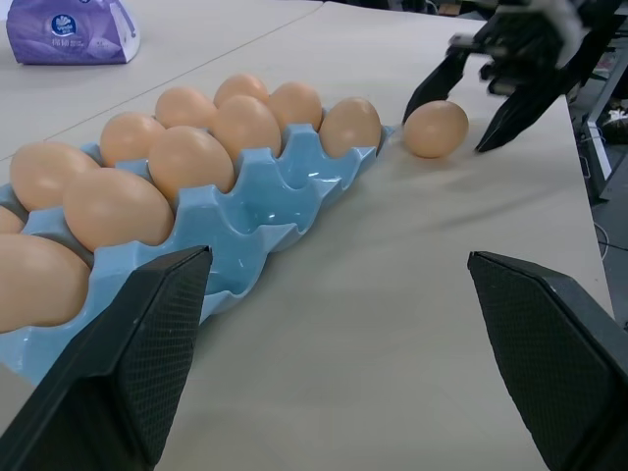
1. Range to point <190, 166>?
~0.183m
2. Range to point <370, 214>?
~0.246m
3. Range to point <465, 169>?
~0.285m
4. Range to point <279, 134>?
~0.239m
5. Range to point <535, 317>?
~0.074m
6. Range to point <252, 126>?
~0.222m
